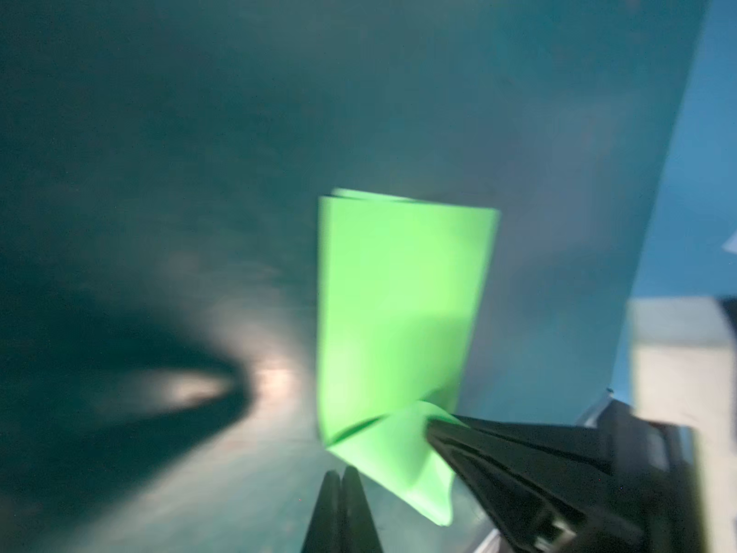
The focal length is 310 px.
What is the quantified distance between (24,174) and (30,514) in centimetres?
7.6

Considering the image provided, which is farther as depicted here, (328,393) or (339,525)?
(328,393)

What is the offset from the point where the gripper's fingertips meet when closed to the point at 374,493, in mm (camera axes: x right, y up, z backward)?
(12, -53, -70)

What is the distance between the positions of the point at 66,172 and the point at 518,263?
233mm

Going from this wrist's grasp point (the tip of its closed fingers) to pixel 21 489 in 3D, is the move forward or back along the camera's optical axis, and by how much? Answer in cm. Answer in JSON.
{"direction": "back", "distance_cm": 2.7}

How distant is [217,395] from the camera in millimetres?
94

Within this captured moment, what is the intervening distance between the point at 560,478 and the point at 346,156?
6.22 inches

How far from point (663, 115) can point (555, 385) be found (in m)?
0.325

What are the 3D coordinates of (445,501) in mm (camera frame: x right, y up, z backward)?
(47, -131, -191)

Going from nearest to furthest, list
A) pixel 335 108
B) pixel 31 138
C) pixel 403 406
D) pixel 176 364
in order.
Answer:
pixel 31 138, pixel 176 364, pixel 335 108, pixel 403 406

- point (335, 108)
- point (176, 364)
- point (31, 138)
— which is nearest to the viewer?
point (31, 138)

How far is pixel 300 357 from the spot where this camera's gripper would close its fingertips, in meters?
0.039

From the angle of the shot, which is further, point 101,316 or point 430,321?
point 430,321

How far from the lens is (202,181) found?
0.081 meters

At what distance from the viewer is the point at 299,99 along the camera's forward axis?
0.316ft

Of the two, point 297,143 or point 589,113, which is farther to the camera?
point 589,113

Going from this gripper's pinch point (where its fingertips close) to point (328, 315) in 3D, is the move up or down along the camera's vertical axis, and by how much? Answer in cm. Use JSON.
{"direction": "up", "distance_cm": 4.1}

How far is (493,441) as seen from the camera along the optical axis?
16.1 centimetres

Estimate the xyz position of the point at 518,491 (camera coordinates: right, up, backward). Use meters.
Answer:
(0.070, -0.096, -0.149)

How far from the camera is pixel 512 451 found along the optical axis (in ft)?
0.509

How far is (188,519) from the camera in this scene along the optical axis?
0.094 meters

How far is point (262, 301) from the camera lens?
0.325 feet

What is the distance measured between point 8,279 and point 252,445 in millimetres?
81

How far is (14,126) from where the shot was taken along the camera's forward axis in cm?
5.7

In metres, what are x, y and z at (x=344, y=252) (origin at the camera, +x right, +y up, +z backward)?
(-0.010, 0.008, -0.118)

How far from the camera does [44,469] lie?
6.7 centimetres
